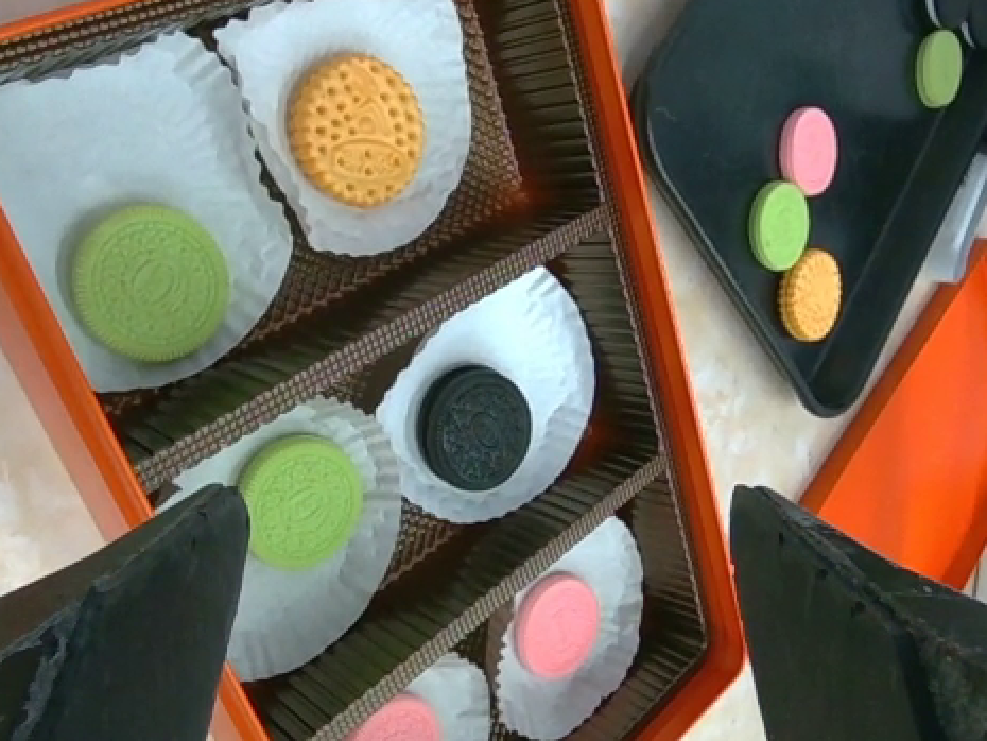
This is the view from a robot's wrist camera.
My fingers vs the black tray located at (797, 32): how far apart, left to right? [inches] 6.3in right.
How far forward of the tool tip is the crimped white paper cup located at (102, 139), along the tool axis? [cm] Around 13.4cm.
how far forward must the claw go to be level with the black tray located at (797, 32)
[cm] Around 35.9cm.
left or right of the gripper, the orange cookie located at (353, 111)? Left.
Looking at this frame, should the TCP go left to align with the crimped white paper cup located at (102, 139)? Yes.
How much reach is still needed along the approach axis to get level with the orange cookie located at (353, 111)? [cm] Around 17.5cm.
